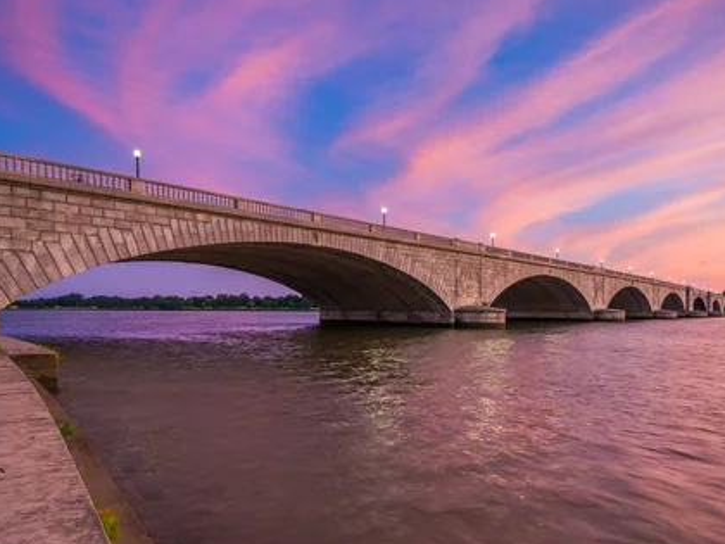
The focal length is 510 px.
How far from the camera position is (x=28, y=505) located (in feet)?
11.4

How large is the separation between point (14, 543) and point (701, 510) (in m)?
6.68

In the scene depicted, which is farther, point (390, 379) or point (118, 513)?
point (390, 379)

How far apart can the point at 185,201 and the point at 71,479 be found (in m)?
24.5

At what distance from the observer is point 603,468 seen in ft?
23.7

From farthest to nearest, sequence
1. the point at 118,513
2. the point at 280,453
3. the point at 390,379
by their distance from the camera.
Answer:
the point at 390,379 > the point at 280,453 > the point at 118,513

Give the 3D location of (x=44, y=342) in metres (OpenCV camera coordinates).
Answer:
(-20.19, 4.55, 34.42)

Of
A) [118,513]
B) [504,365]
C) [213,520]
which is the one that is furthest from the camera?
[504,365]

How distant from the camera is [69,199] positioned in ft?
74.1

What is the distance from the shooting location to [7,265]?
813 inches

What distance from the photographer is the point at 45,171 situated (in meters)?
22.2

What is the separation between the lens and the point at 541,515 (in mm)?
5636

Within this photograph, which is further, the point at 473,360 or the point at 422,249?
the point at 422,249

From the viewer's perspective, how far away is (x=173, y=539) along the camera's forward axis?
5.07 m

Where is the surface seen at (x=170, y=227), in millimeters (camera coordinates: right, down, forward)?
(-9473, -2209, 26358)

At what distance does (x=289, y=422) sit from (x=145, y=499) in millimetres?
4275

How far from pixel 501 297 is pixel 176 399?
6680 centimetres

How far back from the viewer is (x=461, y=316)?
4731cm

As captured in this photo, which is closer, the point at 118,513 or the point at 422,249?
the point at 118,513

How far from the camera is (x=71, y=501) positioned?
3529 millimetres

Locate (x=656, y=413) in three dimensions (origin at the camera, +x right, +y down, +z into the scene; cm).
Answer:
(666, 320, 1112)

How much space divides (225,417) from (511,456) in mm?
5999

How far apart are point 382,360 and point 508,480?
1508cm
